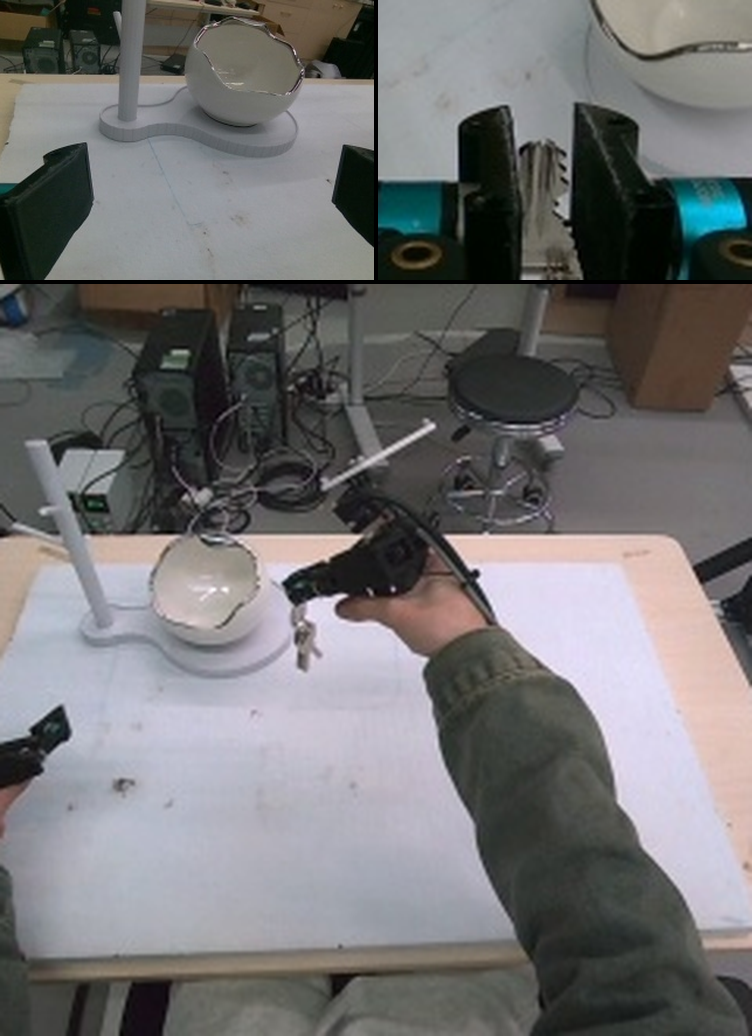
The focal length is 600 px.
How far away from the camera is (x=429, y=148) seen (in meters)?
0.358

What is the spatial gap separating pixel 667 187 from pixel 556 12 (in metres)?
0.322

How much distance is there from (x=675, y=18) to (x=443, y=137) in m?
0.154

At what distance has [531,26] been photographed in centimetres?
39.3

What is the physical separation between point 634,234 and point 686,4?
0.987ft

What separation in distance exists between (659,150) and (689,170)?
0.061 feet

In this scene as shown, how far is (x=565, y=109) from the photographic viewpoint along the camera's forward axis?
0.358 meters

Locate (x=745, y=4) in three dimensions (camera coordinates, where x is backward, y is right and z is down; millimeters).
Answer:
(-355, 99, -76)

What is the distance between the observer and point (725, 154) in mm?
317

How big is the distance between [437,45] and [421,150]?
0.264 ft

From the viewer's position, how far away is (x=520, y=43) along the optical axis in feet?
1.272

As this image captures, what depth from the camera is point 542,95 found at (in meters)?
0.365

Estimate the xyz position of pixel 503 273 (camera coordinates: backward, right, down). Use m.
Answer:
(-0.080, -0.008, 0.018)

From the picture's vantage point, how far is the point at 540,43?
0.385 metres

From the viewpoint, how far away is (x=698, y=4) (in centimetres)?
36.2

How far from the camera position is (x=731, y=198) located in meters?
0.085

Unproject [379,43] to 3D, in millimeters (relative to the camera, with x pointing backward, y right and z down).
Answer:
(-407, -130, -68)

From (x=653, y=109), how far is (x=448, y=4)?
0.560ft
